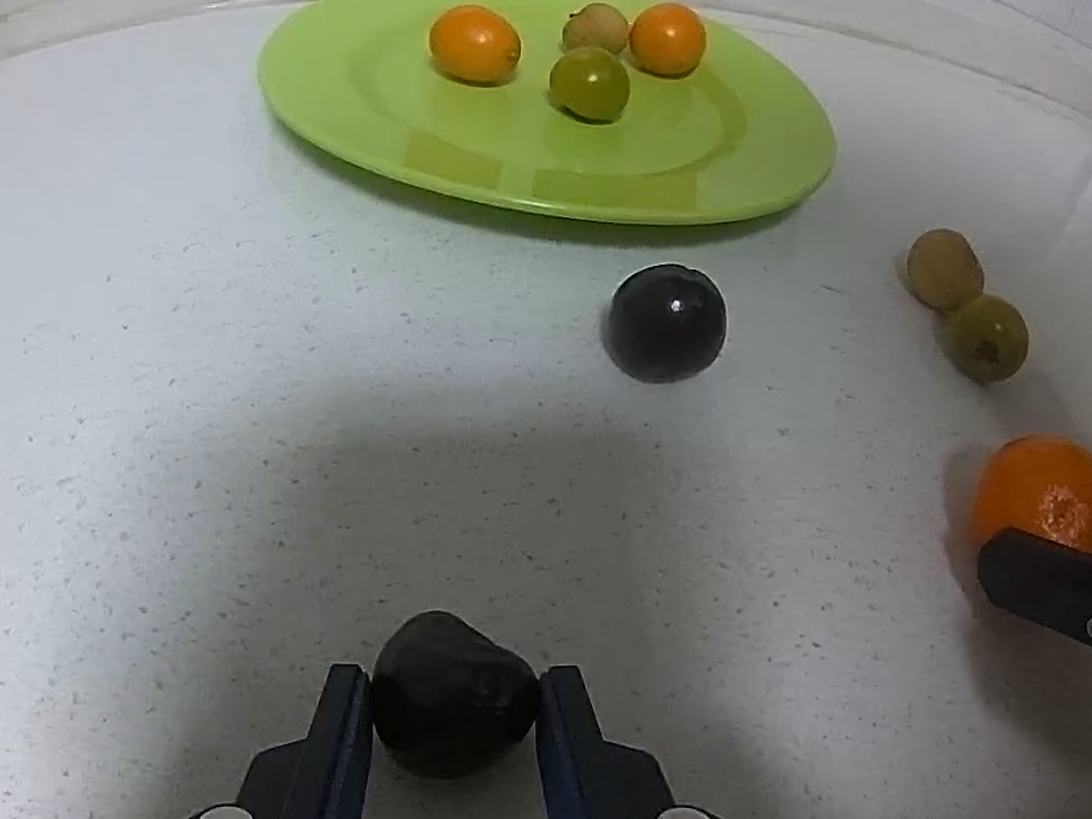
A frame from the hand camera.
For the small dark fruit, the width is 2.6 cm.
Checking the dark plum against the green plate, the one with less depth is the dark plum.
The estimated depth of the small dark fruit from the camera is 11.0 cm.
